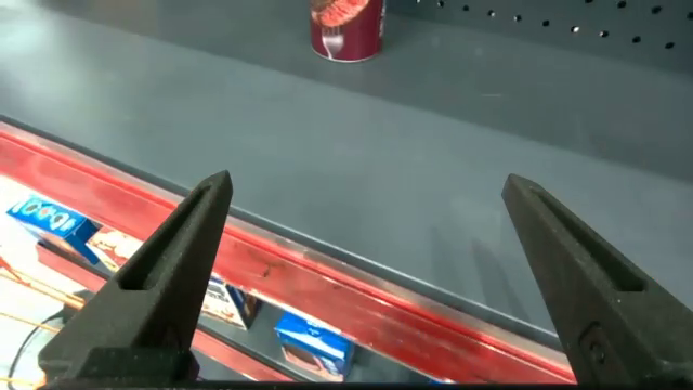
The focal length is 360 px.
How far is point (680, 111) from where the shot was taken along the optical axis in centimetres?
22.1

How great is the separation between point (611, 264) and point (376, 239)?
99 millimetres

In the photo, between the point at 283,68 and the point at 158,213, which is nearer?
the point at 158,213

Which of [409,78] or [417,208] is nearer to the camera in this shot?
[417,208]

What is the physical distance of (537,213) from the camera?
10.1 cm

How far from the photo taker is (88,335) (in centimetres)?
6.4

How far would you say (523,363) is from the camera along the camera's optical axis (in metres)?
0.141

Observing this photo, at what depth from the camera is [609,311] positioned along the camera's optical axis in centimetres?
7.3

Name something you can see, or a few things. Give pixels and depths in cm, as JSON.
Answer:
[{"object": "shelf", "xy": [434, 129], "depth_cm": 21.8}]

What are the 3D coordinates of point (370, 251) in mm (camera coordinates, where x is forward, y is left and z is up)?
(166, -13, -27)

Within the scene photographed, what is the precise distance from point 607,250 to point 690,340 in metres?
0.024

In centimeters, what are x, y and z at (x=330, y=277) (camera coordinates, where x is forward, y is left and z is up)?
(16.5, 0.6, -3.9)

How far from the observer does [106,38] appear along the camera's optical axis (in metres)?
0.292

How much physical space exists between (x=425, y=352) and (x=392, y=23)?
25.9cm

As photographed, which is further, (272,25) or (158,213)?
(272,25)

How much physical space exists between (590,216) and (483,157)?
0.060 metres

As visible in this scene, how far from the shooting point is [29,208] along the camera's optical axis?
617mm

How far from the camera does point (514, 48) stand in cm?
27.0
